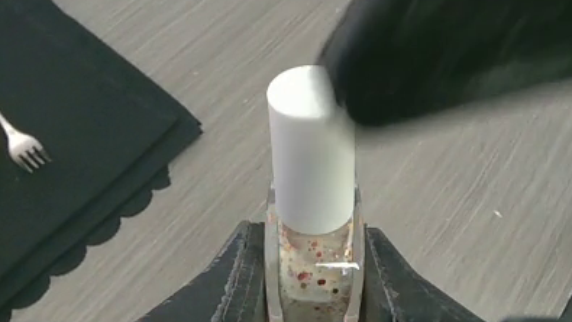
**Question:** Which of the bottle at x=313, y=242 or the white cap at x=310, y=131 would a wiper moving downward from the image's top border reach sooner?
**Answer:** the white cap

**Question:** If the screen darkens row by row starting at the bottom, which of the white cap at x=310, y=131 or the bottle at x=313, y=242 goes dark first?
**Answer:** the bottle

